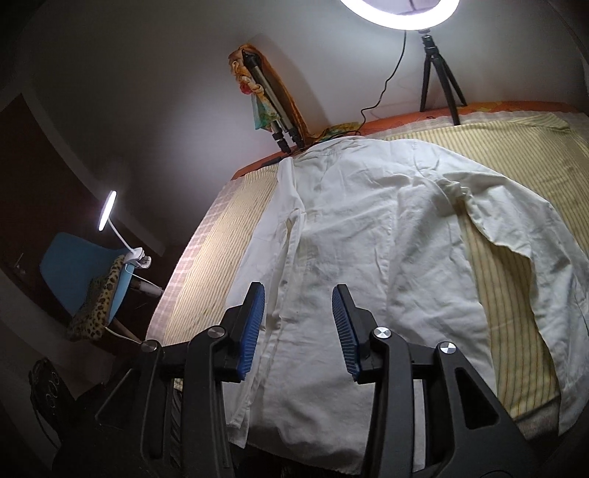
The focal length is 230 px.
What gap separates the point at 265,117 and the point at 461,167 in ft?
1.530

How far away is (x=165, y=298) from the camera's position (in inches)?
19.38

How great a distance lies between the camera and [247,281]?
0.348m

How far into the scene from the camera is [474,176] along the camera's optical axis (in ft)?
0.753

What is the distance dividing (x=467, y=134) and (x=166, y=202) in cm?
133.7

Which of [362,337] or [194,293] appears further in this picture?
[194,293]

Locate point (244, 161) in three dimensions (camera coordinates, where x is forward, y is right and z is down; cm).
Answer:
(75.8, -17.6, -24.6)

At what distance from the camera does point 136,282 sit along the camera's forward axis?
73.3cm

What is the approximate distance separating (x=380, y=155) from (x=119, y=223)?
5.692 ft

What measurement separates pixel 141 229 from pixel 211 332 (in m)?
1.817

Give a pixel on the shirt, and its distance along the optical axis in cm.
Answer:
(368, 239), 29.6 cm

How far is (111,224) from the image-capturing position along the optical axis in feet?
1.702

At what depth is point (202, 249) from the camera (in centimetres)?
53.5

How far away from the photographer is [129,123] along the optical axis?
0.709 meters

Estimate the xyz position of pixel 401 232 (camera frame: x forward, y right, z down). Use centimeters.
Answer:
(25.5, 13.1, 0.2)

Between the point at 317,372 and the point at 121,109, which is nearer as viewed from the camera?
the point at 317,372

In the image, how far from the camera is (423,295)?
0.675 ft

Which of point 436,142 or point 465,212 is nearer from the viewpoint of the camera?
point 465,212

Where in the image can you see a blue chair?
(85, 265)
